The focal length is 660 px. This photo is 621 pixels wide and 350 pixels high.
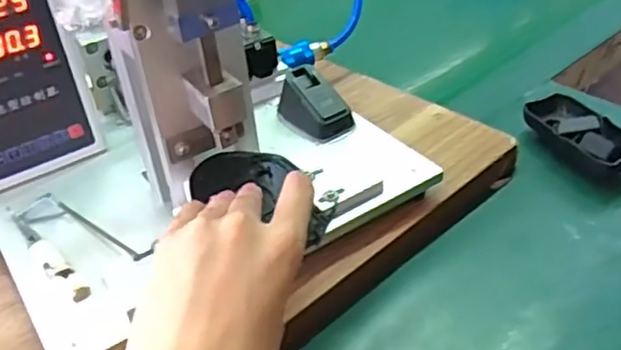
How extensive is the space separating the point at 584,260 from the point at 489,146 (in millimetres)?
125

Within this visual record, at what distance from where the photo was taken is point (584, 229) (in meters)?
0.51

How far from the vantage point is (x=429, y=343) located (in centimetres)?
43.6

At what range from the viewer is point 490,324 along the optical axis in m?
0.45

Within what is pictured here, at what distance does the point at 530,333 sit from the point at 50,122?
393 millimetres

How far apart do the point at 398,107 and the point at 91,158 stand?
281 mm

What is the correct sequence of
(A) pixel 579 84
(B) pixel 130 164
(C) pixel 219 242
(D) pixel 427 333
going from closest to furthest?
(C) pixel 219 242 < (D) pixel 427 333 < (B) pixel 130 164 < (A) pixel 579 84

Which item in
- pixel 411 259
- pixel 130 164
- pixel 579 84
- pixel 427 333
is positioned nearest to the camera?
pixel 427 333

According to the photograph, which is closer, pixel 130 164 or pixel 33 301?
pixel 33 301

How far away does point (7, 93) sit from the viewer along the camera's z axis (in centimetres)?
50.0

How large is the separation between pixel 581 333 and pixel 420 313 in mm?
109

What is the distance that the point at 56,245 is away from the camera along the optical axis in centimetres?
46.7

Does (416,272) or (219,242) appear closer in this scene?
(219,242)

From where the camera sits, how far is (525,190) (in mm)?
557

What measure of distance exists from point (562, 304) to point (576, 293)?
0.01 meters

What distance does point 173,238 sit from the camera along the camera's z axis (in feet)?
1.09

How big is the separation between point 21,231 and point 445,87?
471 millimetres

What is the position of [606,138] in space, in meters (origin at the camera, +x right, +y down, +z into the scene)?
(0.247, -0.030, 0.554)

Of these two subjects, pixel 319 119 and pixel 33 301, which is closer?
pixel 33 301

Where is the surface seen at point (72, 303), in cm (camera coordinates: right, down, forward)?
(-15.2, 8.2, 42.4)

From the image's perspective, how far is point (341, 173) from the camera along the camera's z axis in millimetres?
498

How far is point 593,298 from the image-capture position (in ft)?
1.52

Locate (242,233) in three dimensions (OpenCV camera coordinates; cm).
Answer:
(-3.4, 2.9, 32.7)
